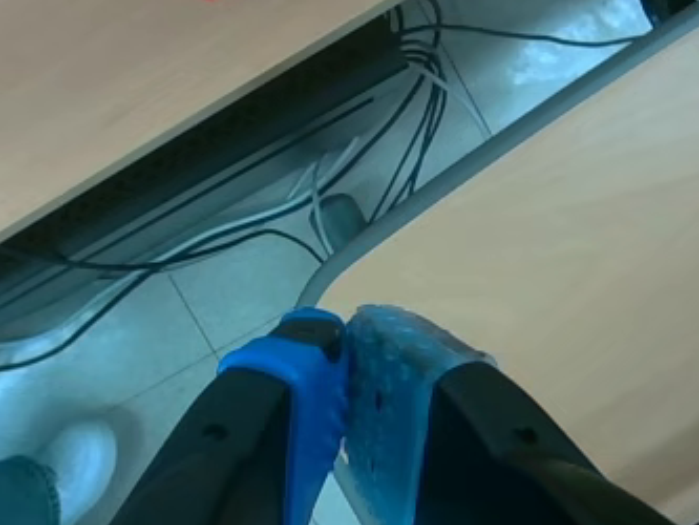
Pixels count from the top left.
Prompt: Is point x=36, y=118 farther from the camera than point x=370, y=406, or is it the other way around?
Response: Point x=36, y=118

Prompt: Say the depth of point x=655, y=45.
Response: 0.357m

Prompt: Find which of point x=30, y=309 and point x=420, y=465 lies farther from the camera.
Response: Point x=30, y=309

